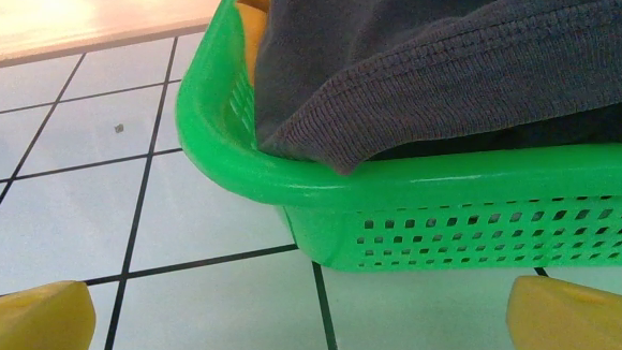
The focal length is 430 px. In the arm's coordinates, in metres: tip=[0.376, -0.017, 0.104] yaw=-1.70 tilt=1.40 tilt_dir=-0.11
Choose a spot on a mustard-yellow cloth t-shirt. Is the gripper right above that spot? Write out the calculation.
Mustard-yellow cloth t-shirt: at (253, 23)
Spot straight below the gripper: below the image
Gap right in the image ≈ -0.018 m
Gap up in the image ≈ 0.141 m
Image right, in the arm's axes = (cos(yaw), sin(yaw)) = (cos(-1.70), sin(-1.70)) = (-0.129, -0.992)
Image up, in the arm's axes = (-sin(yaw), cos(yaw)) = (0.992, -0.129)
Move = gap right × image right + gap up × image up = -0.018 × (-0.129, -0.992) + 0.141 × (0.992, -0.129) = (0.142, 0.000) m
New position = tip + move = (0.376, -0.017) + (0.142, 0.000) = (0.518, -0.017) m
Distance to move = √(0.142² + 0.000²) = 0.142 m
Lined up (within 0.02 m)? 0.142 ≥ 0.02, so no
